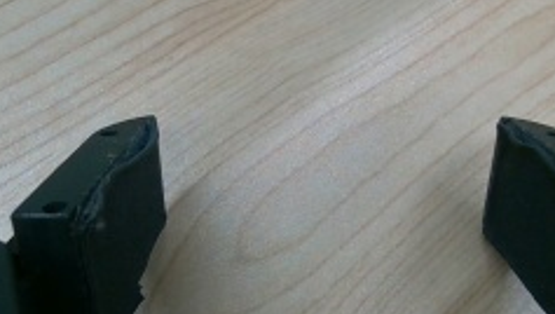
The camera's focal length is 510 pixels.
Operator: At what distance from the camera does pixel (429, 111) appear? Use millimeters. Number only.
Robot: 115
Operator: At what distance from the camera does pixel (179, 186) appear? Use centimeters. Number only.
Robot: 10.8
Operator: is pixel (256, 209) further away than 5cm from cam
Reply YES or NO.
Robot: YES
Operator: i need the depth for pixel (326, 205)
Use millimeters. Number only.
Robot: 106
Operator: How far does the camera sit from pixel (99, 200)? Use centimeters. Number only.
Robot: 7.0
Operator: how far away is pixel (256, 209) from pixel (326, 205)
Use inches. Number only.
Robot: 0.6
